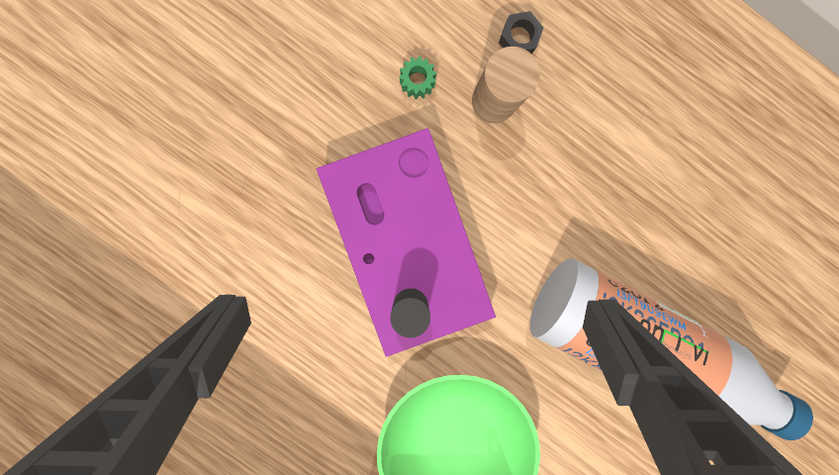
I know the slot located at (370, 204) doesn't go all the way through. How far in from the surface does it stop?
0.01 m
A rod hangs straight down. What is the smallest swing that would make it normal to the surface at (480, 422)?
0 deg
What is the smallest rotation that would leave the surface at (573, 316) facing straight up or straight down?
8 deg
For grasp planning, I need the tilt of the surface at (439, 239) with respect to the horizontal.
0 deg
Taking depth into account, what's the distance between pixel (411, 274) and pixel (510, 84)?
0.14 m
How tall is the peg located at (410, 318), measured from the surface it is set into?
0.04 m
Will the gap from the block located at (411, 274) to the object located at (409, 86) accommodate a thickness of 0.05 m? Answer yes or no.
No
